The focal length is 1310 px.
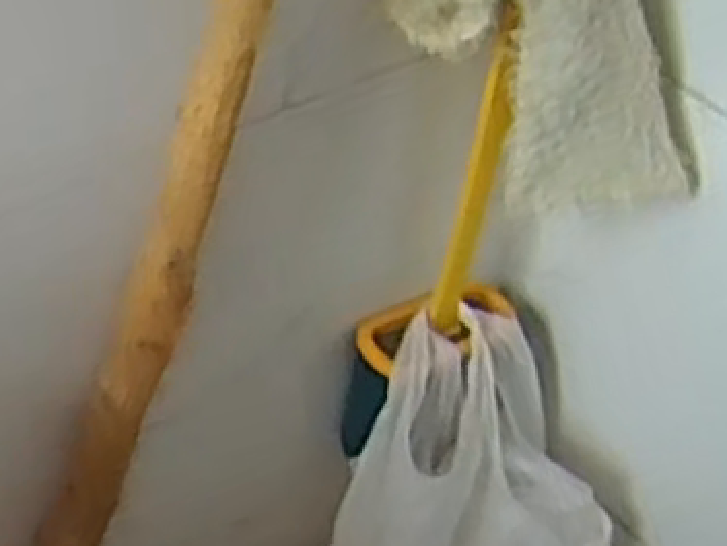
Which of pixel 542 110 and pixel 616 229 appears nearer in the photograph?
pixel 542 110

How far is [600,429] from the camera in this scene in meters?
0.813

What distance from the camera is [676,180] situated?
25.20 inches

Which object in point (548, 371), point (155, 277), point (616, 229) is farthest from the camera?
point (548, 371)

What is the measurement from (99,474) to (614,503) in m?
0.350

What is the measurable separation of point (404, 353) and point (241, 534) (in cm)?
18.8

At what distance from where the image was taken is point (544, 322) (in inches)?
32.00

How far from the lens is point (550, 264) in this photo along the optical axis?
0.786m

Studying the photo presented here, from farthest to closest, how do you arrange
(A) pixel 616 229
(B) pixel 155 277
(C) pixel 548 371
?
(C) pixel 548 371, (A) pixel 616 229, (B) pixel 155 277

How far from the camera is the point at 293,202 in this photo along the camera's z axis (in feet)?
2.346

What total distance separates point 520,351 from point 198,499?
226 millimetres

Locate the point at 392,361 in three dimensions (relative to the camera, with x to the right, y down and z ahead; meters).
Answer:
(0.016, 0.049, 0.726)

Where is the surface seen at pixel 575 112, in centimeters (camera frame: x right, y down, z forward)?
(9.6, -7.3, 60.2)

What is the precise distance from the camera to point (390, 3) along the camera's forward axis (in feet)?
1.954

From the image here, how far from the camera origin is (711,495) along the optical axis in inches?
30.13

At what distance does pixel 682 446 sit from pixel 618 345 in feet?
0.228

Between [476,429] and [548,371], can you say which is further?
[548,371]

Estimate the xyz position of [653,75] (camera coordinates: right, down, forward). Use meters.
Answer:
(0.134, -0.091, 0.612)

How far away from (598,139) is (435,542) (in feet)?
0.845

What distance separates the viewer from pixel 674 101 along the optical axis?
2.110ft

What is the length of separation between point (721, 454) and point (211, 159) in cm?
36.7

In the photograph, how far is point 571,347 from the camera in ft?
2.640

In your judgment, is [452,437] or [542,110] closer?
[542,110]
